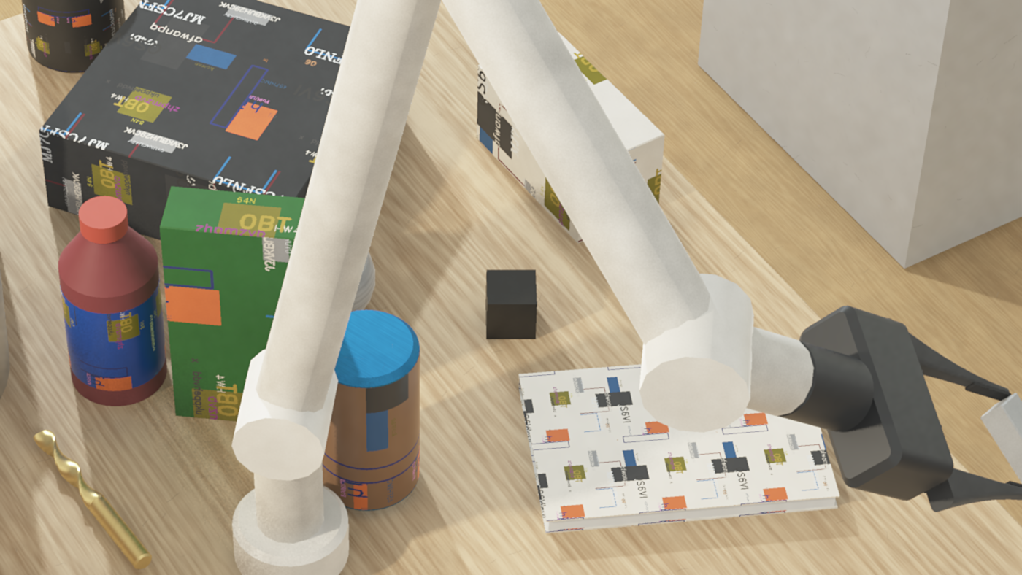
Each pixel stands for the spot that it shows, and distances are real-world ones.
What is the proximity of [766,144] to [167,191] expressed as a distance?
5.267 ft

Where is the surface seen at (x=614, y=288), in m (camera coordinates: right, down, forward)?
(0.052, 0.001, 1.423)

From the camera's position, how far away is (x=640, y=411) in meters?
1.861

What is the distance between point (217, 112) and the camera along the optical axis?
6.462 ft

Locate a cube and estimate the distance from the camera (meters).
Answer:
[511, 303], 1.899 meters

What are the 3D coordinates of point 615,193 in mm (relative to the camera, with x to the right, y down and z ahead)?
(52, -47, 1405)

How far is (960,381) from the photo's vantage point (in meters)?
1.632

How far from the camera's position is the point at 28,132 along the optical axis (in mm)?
2058

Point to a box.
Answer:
(195, 107)

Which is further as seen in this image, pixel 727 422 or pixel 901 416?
pixel 901 416

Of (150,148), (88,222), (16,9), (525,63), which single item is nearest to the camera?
(525,63)

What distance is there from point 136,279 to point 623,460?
0.331 m

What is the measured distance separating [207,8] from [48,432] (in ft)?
1.215

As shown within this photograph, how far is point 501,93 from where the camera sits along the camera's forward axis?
4.637 ft

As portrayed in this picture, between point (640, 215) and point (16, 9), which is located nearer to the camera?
point (640, 215)

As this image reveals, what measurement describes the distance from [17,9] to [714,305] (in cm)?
232.5

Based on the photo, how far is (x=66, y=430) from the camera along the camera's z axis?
185.3 cm

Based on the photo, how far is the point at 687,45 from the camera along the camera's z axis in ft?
11.745

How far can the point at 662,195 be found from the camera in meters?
2.028
